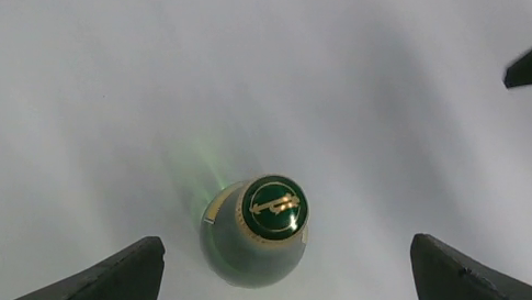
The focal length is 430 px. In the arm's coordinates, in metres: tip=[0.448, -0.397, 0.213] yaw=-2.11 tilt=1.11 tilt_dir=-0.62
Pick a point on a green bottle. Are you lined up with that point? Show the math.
Green bottle: at (255, 222)
Where the gripper would land if it went straight down: (282, 247)
Gap right in the image ≈ -0.011 m
Gap up in the image ≈ 0.009 m
Image right, in the arm's axes = (cos(yaw), sin(yaw)) = (cos(-2.11), sin(-2.11)) = (-0.513, -0.858)
Image up, in the arm's axes = (-sin(yaw), cos(yaw)) = (0.858, -0.513)
Move = gap right × image right + gap up × image up = -0.011 × (-0.513, -0.858) + 0.009 × (0.858, -0.513) = (0.013, 0.005) m
Target = tip + move = (0.448, -0.397) + (0.013, 0.005) = (0.461, -0.392) m
Distance to move = √(0.013² + 0.005²) = 0.014 m
Lined up (within 0.02 m)? 0.014 < 0.02, so yes
